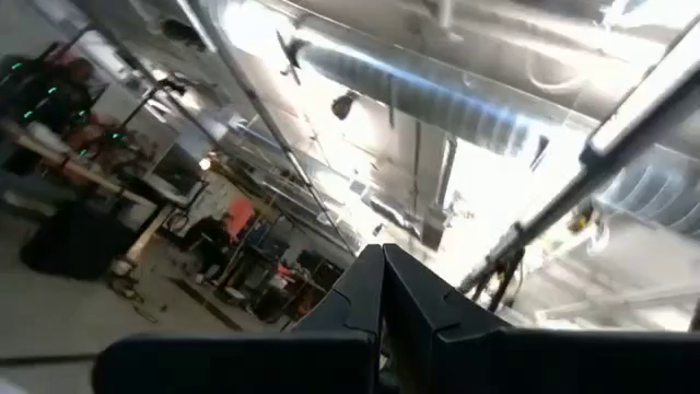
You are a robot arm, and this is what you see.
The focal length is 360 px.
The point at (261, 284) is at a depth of 5.03 meters.
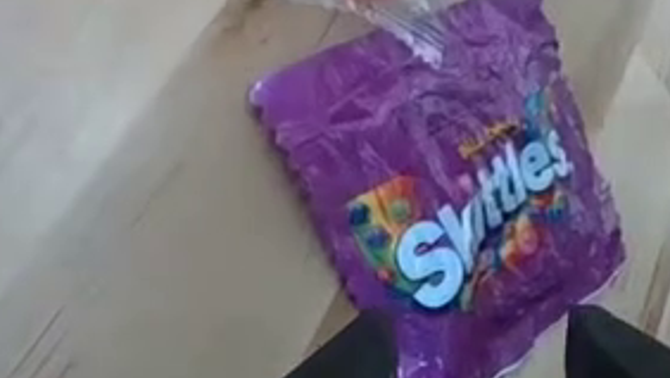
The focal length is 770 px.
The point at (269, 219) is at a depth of 0.13 meters.
